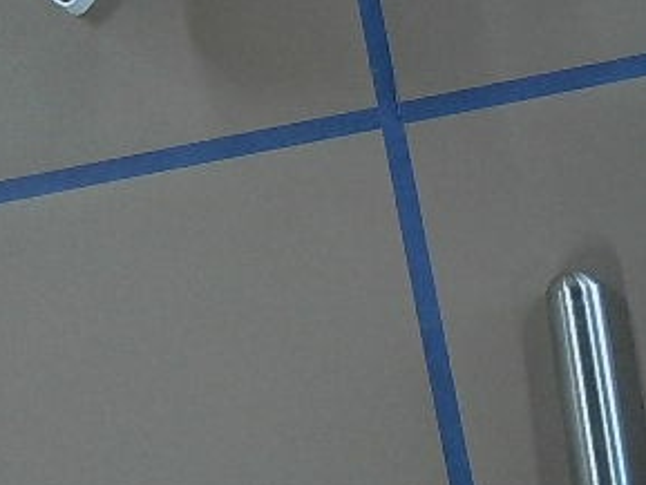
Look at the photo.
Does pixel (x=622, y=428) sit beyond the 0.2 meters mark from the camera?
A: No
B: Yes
B
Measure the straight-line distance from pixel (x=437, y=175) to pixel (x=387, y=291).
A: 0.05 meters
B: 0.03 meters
A
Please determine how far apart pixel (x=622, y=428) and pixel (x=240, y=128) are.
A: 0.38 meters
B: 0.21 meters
B
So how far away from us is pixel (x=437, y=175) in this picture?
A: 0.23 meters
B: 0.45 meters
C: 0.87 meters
B
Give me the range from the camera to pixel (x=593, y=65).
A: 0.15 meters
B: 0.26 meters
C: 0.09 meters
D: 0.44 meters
D
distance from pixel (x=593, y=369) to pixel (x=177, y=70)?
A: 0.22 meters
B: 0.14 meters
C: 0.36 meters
A
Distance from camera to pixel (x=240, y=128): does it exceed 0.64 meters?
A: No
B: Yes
A
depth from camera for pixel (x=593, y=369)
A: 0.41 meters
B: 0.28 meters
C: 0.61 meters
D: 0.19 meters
A
